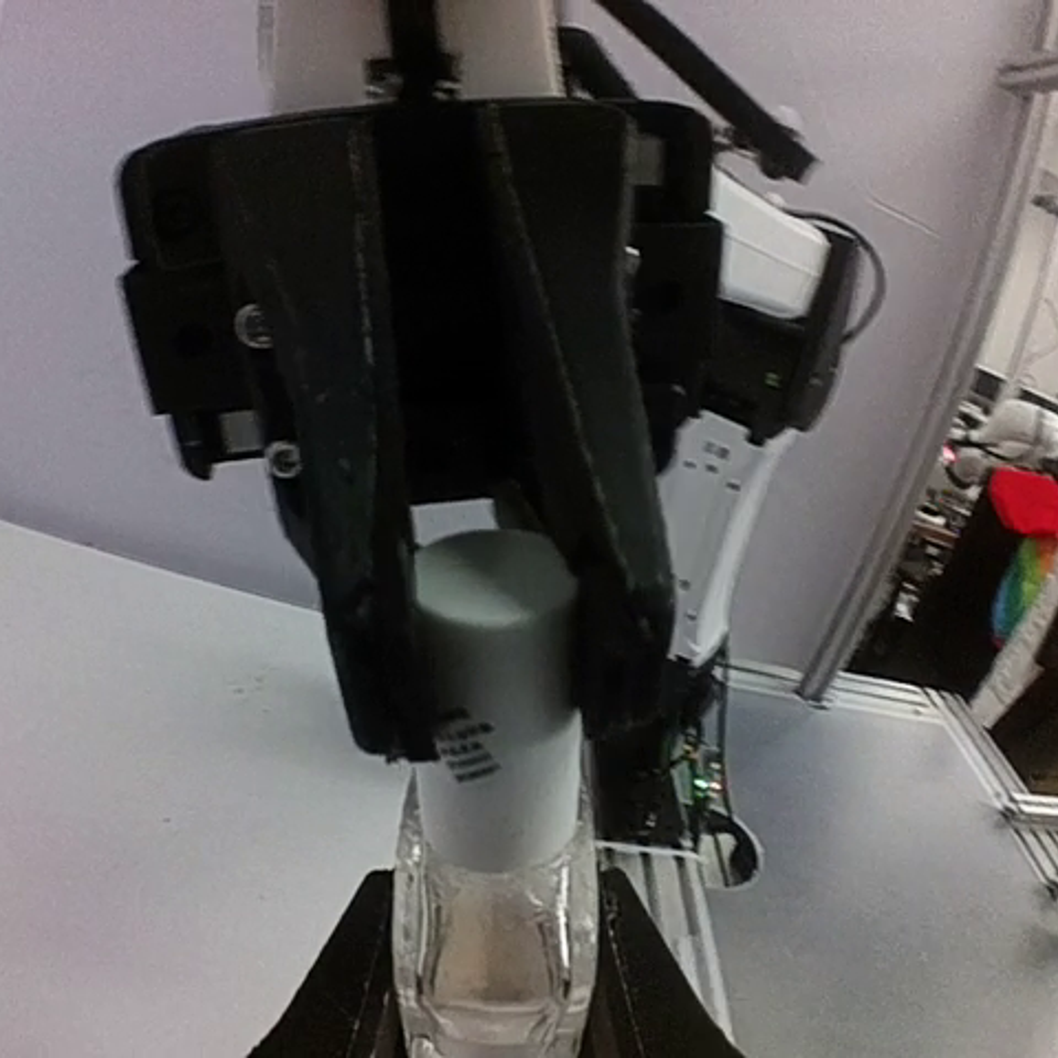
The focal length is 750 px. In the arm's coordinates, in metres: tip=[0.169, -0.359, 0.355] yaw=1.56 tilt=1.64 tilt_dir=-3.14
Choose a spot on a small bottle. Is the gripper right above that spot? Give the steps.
Small bottle: pixel (499, 871)
Going straight down, the gripper lands at: (504, 895)
Error right in the picture ≈ -0.005 m
Error up in the picture ≈ -0.014 m (measured in the arm's xy plane; from this camera angle, the point appears above the landing spot)
Picture right, in the arm's axes = (cos(yaw), sin(yaw)) = (cos(1.56), sin(1.56)) = (0.011, 1.000)
Picture up, in the arm's axes = (-sin(yaw), cos(yaw)) = (-1.000, 0.011)
Move = error right * picture right + error up * picture up = -0.005 * (0.011, 1.000) + (-0.014) * (-1.000, 0.011) = (0.014, -0.005) m
Goal = tip + move = (0.169, -0.359) + (0.014, -0.005) = (0.183, -0.364) m
Distance to move = sqrt(0.014^2 + (-0.005)^2) = 0.015 m
Lined up (within 0.02 m)? 0.015 < 0.02, so yes
